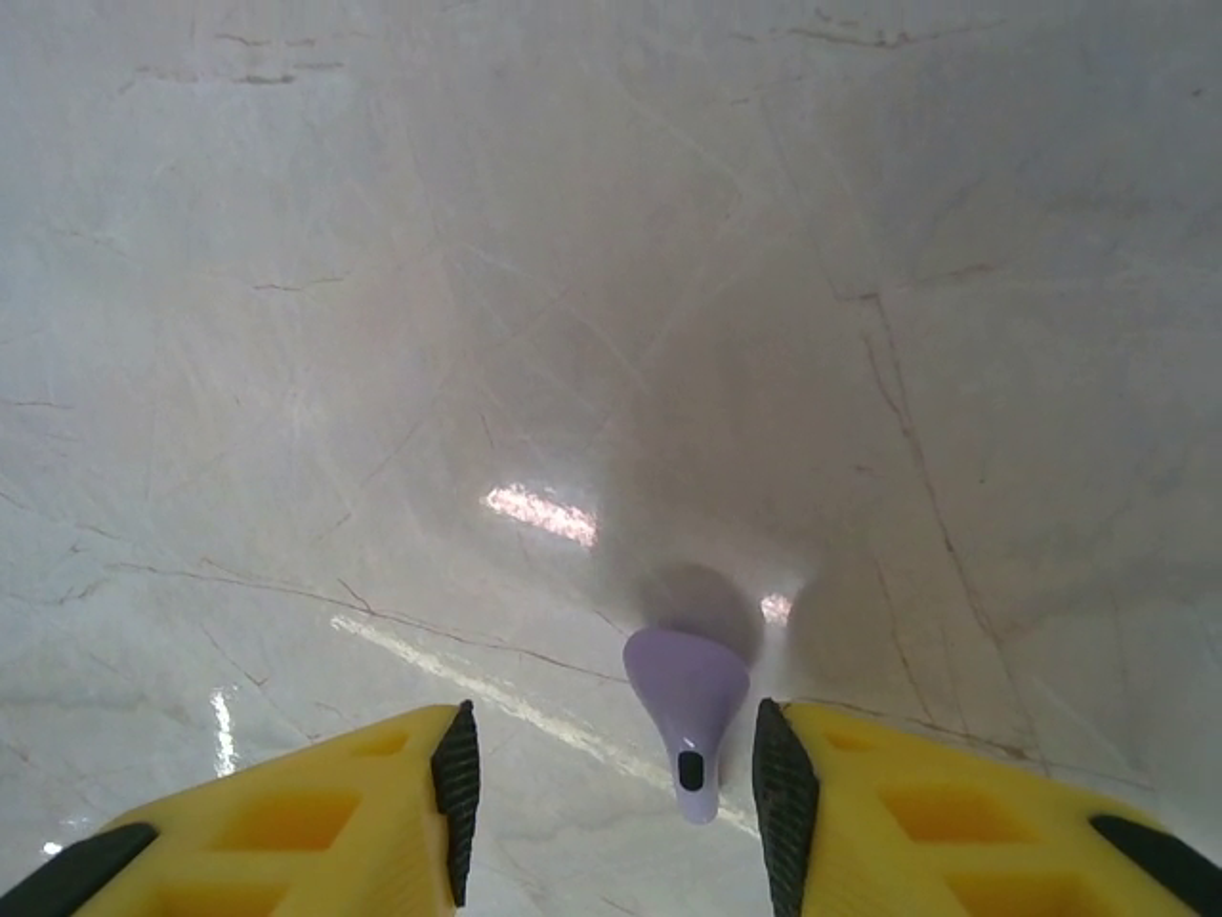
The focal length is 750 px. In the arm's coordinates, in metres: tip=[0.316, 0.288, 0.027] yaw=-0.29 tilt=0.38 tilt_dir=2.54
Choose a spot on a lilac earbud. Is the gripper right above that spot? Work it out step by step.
Lilac earbud: at (690, 679)
Where the gripper would land: (640, 695)
Offset right in the picture ≈ 0.006 m
Offset up in the picture ≈ 0.003 m
Picture right, in the arm's axes = (cos(yaw), sin(yaw)) = (cos(-0.29), sin(-0.29)) = (0.958, -0.286)
Picture up, in the arm's axes = (-sin(yaw), cos(yaw)) = (0.286, 0.958)
Move = offset right × picture right + offset up × picture up = 0.006 × (0.958, -0.286) + 0.003 × (0.286, 0.958) = (0.007, 0.001) m
Goal = tip + move = (0.316, 0.288) + (0.007, 0.001) = (0.323, 0.289) m
Distance to move = √(0.007² + 0.001²) = 0.007 m
Lined up (within 0.02 m)? 0.007 < 0.02, so yes
